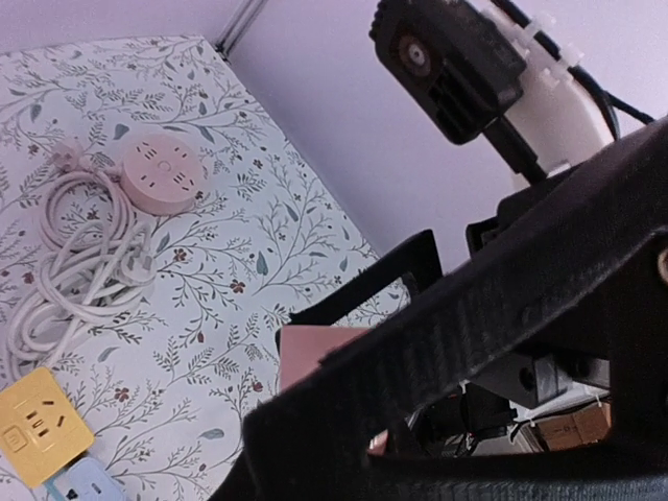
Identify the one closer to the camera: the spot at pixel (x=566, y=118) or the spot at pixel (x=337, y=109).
Closer: the spot at pixel (x=566, y=118)
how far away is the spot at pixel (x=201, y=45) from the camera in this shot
Somewhere near 57.4 cm.
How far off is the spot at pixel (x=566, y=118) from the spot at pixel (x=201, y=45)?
The distance is about 67.3 cm.
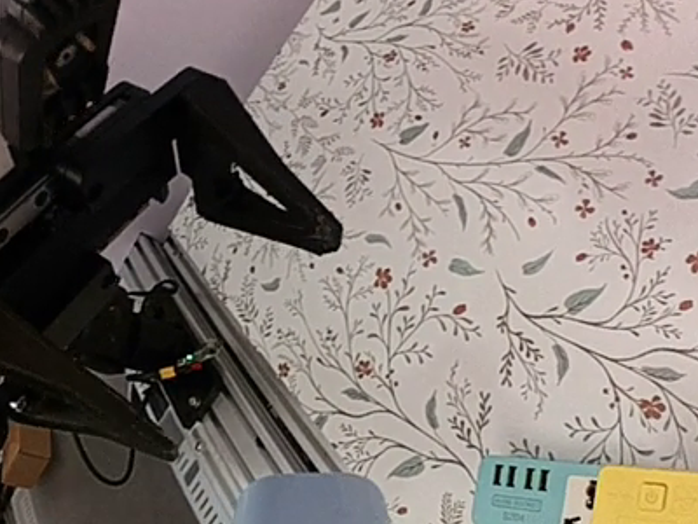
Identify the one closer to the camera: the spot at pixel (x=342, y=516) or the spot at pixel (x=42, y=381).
Closer: the spot at pixel (x=342, y=516)
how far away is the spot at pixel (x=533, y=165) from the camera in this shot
Somewhere near 44.1 cm.
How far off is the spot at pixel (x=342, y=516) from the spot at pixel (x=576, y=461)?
The distance is about 31.7 cm.
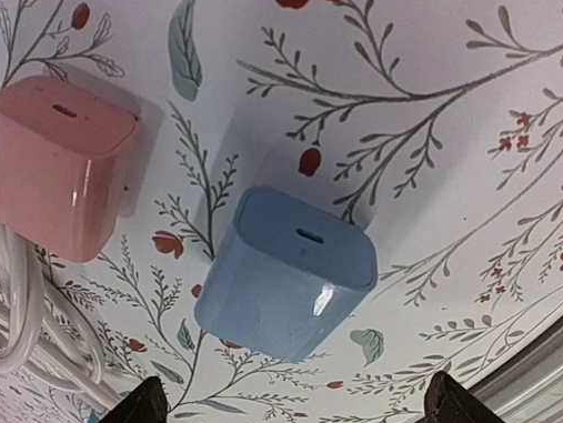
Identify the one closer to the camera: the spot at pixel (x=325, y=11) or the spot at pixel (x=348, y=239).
Closer: the spot at pixel (x=325, y=11)
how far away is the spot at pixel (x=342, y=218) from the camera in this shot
Somewhere near 11.4 cm.
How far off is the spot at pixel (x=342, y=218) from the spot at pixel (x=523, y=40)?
The distance is about 7.3 cm.
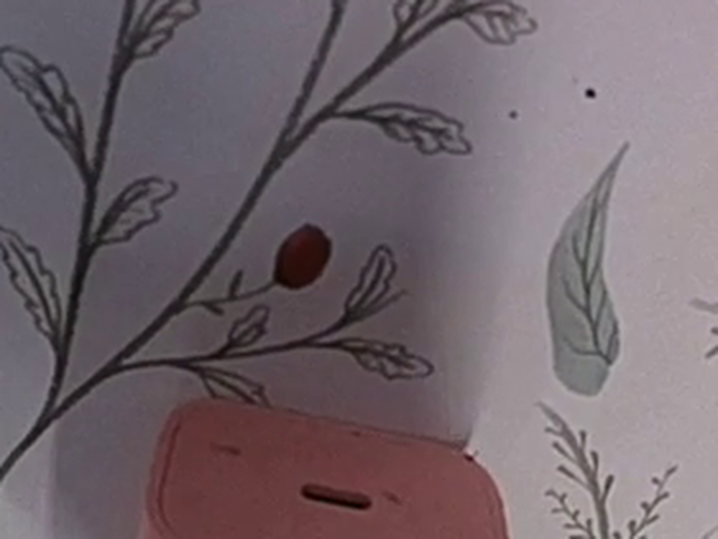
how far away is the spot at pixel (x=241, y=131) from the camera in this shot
Somewhere near 9.0 cm.
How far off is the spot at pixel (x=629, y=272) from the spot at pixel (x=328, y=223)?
The distance is about 3.6 cm.
